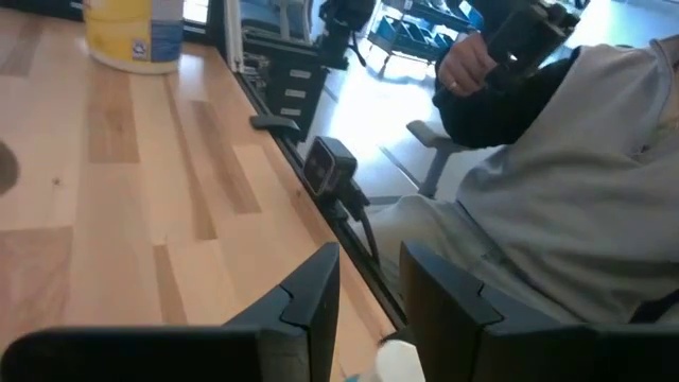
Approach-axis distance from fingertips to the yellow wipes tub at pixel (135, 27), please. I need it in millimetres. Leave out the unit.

334

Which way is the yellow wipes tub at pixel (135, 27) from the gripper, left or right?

left

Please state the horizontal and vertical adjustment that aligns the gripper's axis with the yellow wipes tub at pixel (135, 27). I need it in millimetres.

left by 248 and up by 103

